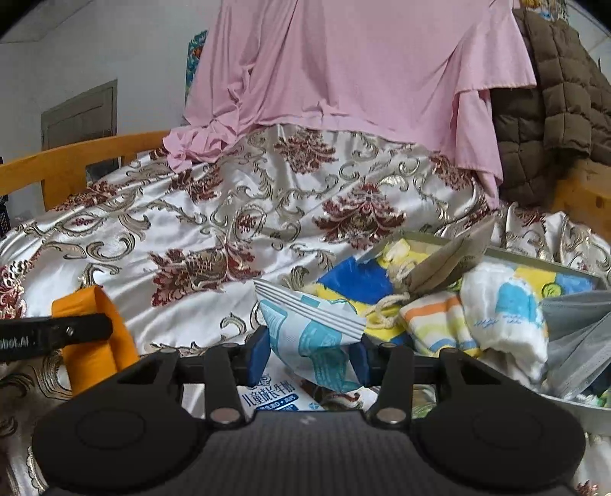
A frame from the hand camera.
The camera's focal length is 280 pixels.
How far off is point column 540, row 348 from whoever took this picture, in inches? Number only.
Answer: 6.2
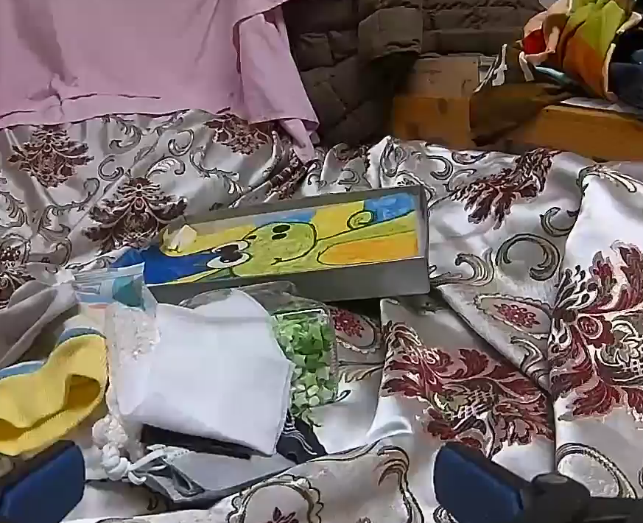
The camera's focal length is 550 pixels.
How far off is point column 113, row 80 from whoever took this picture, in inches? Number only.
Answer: 46.7
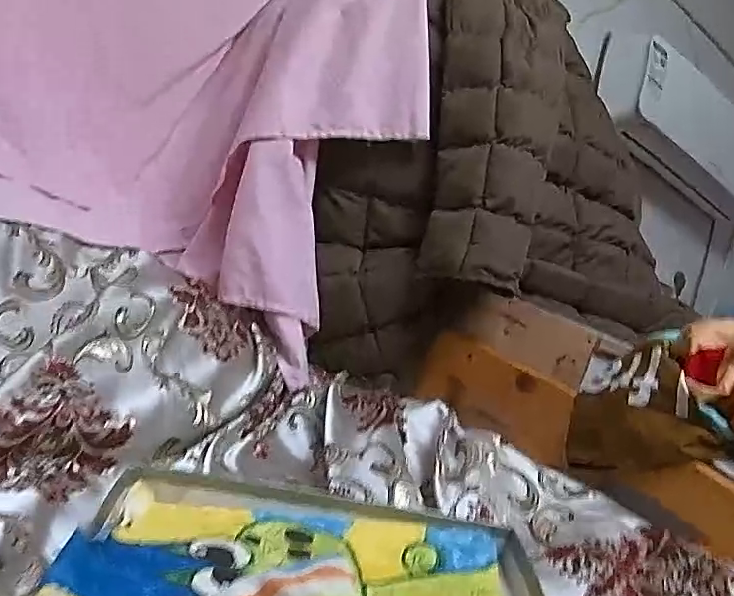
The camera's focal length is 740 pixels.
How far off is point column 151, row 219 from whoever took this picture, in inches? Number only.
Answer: 44.1
